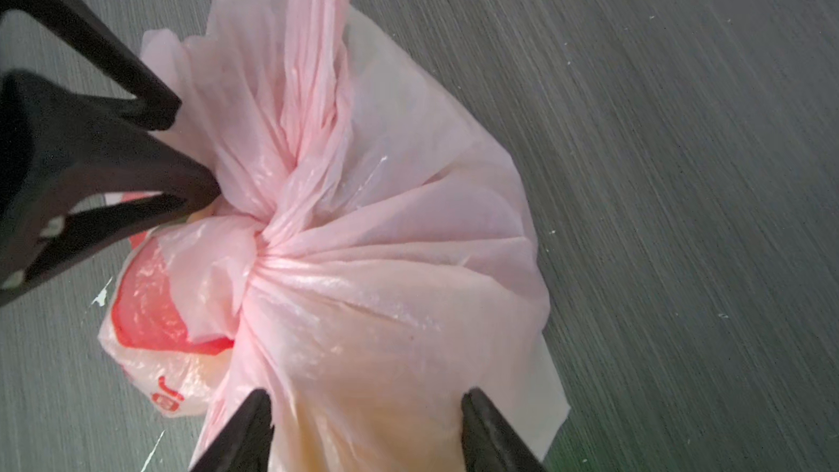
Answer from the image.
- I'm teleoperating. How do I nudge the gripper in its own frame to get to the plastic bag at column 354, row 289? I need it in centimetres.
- left: 0 cm, up: 1 cm and forward: 3 cm
